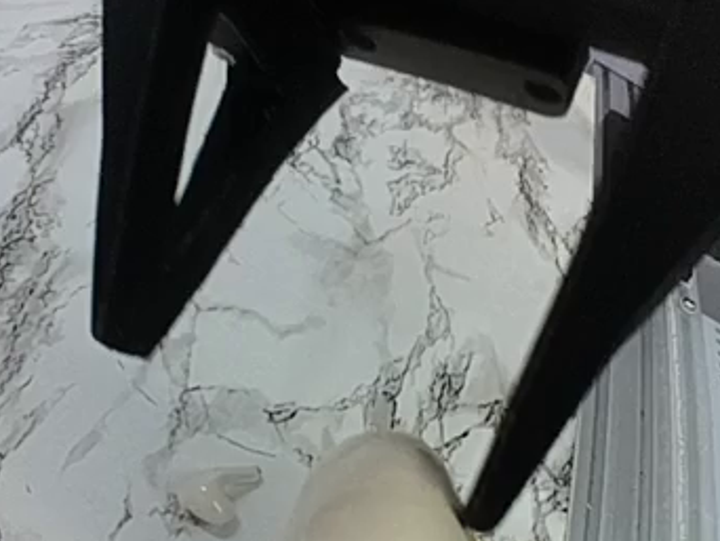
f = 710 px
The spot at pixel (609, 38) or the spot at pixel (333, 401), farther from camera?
The spot at pixel (333, 401)
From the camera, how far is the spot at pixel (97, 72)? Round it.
38 centimeters
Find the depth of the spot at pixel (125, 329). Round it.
11 centimeters
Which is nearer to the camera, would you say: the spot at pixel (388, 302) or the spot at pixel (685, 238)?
The spot at pixel (685, 238)
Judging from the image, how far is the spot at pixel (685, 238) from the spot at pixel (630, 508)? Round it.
27 centimeters
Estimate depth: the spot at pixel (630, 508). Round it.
30 centimeters
